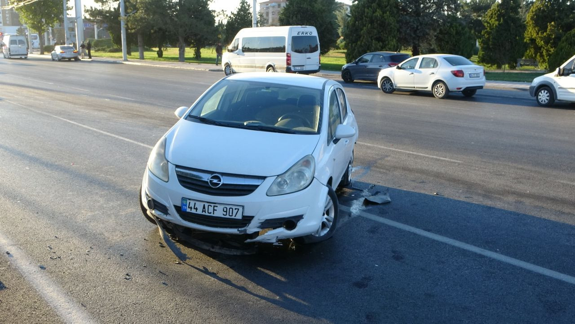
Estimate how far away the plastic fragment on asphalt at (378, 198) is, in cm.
668.0
